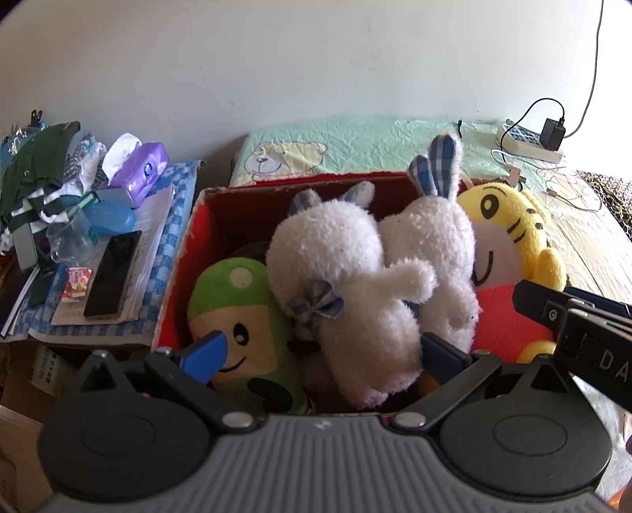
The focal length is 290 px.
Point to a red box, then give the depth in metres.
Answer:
[189, 252], 0.207 metres

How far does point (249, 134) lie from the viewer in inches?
23.25

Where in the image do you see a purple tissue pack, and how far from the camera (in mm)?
(144, 169), 469 mm

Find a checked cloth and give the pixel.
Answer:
(173, 220)

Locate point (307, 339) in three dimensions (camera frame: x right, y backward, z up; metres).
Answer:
(-0.012, -0.180, -0.048)

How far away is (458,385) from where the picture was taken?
72mm

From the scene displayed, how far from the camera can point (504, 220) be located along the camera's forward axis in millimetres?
184

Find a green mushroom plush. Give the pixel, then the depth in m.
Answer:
[236,311], 0.171 m

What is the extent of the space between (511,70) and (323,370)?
764 mm

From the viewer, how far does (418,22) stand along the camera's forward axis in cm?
42.7

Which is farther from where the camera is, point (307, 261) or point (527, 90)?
point (527, 90)

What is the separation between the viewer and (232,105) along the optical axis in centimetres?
55.1

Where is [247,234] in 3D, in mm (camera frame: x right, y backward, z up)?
(-76, -280, 27)

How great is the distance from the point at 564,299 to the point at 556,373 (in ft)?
0.15

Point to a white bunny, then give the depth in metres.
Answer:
(348, 284), 0.150 metres

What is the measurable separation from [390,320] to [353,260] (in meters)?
0.04

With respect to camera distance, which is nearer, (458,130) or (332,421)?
(332,421)

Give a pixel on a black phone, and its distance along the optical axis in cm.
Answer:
[112, 272], 36.0 cm

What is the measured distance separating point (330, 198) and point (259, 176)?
0.889ft

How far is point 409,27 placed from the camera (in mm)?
437

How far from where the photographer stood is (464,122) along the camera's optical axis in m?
0.60

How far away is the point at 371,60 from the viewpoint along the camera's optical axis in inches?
19.66

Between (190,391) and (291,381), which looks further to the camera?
(291,381)
